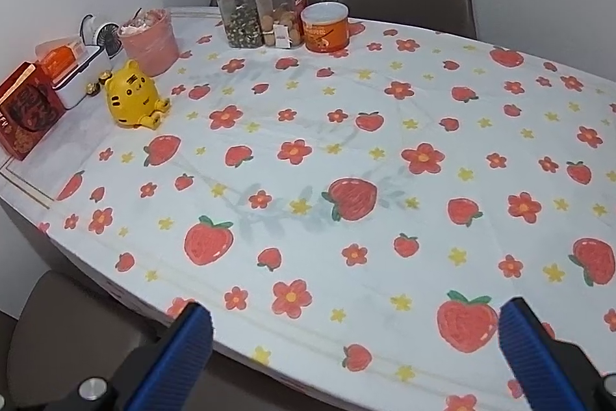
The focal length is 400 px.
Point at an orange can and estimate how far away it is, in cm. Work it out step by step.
Location: (325, 26)
Endpoints: (302, 29), (348, 26)
Apparent span = sqrt((348 - 302)^2 + (29 - 26)^2) = 46 px
Physical span: about 9.6 cm
Depth = focal length * physical span / apparent span = 400 * 9.6 / 46 = 83.5 cm
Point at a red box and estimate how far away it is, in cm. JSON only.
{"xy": [20, 110], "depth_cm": 65.2}
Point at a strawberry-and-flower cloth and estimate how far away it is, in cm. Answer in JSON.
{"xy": [353, 142], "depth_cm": 65.4}
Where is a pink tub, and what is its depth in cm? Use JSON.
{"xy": [148, 41], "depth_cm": 76.4}
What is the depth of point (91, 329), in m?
0.758
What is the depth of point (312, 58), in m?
0.812
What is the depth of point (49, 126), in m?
0.753
